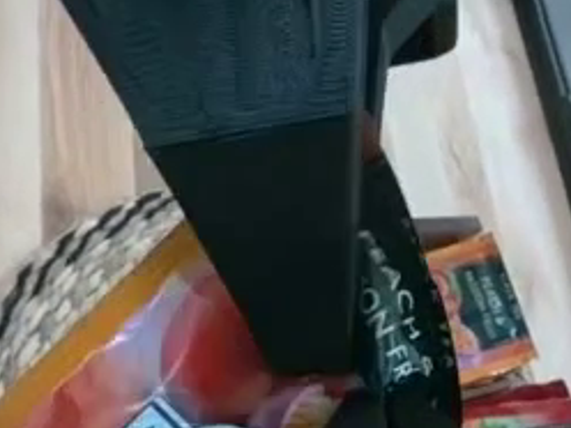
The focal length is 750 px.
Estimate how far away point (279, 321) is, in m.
0.108
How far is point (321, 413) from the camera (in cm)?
11.2
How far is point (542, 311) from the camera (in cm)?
50.0
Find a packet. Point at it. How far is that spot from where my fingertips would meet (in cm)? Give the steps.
Where the fingertips would meet: pixel (384, 416), depth ≈ 10.9 cm
Packet: pixel (484, 311), depth ≈ 34.6 cm
Forward = object depth - fingertip depth = 34.6 - 10.9 = 23.7 cm
Right of the fingertips ≈ 7.0 cm
Down from the fingertips ≈ -0.8 cm
Straight-line distance = √(forward² + right² + down²) = √(23.7² + 7.0² + (-0.8)²) = 24.7 cm
